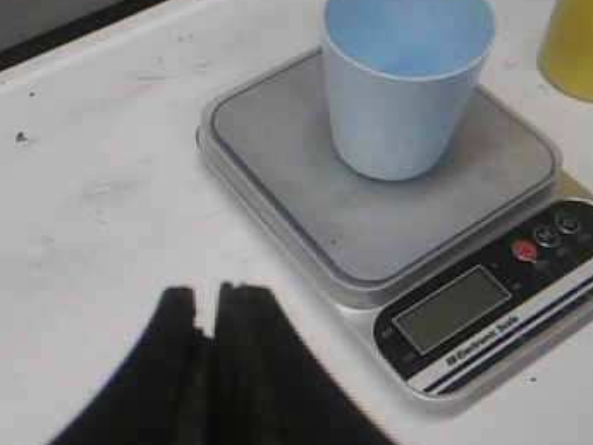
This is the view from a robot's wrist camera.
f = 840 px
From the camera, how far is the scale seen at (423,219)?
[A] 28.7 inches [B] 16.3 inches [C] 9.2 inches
B
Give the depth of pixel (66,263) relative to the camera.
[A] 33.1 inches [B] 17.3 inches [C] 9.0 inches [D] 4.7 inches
B
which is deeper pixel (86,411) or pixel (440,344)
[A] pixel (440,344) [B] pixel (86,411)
A
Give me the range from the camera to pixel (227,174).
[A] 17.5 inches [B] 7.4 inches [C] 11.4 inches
A
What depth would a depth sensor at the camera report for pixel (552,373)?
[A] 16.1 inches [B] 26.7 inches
A
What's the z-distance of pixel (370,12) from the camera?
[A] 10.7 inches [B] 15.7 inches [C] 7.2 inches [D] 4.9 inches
B
